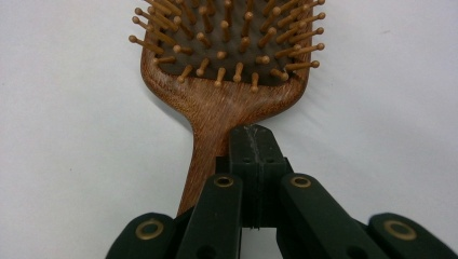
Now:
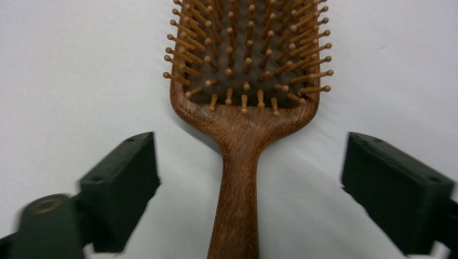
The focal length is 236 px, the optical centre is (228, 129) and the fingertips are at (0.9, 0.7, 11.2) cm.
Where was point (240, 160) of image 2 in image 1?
[212, 140]
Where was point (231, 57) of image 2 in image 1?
[208, 22]
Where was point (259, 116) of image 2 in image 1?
[238, 92]
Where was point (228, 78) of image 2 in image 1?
[204, 46]
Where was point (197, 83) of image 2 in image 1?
[169, 52]
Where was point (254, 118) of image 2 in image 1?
[232, 95]
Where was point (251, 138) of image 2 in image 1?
[226, 117]
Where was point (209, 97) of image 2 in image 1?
[182, 68]
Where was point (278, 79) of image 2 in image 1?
[261, 51]
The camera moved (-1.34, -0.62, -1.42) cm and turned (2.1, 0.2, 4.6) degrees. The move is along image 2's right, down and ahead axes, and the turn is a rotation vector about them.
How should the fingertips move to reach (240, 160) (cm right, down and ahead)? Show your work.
Same point in image 1: (212, 140)
Lens distortion: small
Without the rotation = (212, 140) rotated by (-2.1, -0.2, -4.6) degrees = (212, 150)
Parallax in x = 212 − 240 = -28 px
Pixels from centre = 212 − 228 = -16 px
Depth = (focal length × move right − pixels from centre × move ahead) / parallax = (236 × (-1.34) − (-16) × (-1.42)) / (-28) = (-316.24 − 22.72) / (-28) = -338.96 / (-28) = 12.1 cm
Right of the camera = (x − centre x) × depth / focal length = (240 − 228) × 12.1 / 236 = 0.6 cm
Down from the camera = (y − centre y) × depth / focal length = (160 − 129) × 12.1 / 236 = 1.6 cm
Offset = (right, down, depth) − fingertips = (0.6, 1.6, 12.1) − (0.9, 0.7, 11.2) = (-0.3, 0.9, 0.9) cm
Would closing now pinch that exact spot? maybe
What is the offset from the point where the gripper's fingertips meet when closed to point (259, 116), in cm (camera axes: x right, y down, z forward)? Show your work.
Same point in image 1: (238, 92)
Lens distortion: small
Without the rotation = (238, 92) rotated by (-2.1, -0.2, -4.6) degrees = (234, 100)
Parallax in x = 234 − 259 = -25 px
Pixels from centre = 234 − 228 = 6 px
Depth = (focal length × move right − pixels from centre × move ahead) / parallax = (236 × (-1.34) − 6 × (-1.42)) / (-25) = (-316.24 − (-8.52)) / (-25) = -307.72 / (-25) = 12.3 cm
Right of the camera = (x − centre x) × depth / focal length = (259 − 228) × 12.3 / 236 = 1.6 cm
Down from the camera = (y − centre y) × depth / focal length = (116 − 129) × 12.3 / 236 = -0.7 cm
Offset = (right, down, depth) − fingertips = (1.6, -0.7, 12.3) − (0.9, 0.7, 11.2) = (0.7, -1.4, 1.1) cm
Would closing now pinch that exact spot? maybe
